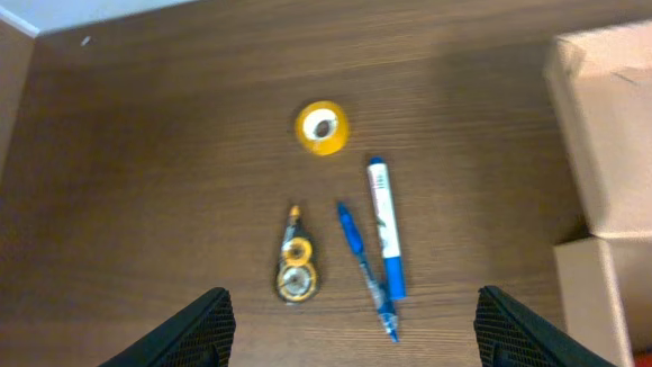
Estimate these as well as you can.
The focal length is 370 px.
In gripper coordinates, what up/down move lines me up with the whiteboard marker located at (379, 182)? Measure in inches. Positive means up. -3.7
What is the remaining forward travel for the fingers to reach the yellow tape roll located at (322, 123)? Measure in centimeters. 32.6
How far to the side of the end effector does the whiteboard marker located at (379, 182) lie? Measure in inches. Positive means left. -0.8
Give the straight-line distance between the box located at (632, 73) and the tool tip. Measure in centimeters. 30.1
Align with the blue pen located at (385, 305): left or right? right
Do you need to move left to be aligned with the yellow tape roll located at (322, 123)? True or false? true
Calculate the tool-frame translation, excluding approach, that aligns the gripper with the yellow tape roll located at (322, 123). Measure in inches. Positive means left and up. [1.7, -2.2]
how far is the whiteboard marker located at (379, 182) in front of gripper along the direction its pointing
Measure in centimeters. 25.5
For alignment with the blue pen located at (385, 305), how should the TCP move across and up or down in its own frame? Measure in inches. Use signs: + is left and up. [-1.0, -7.3]
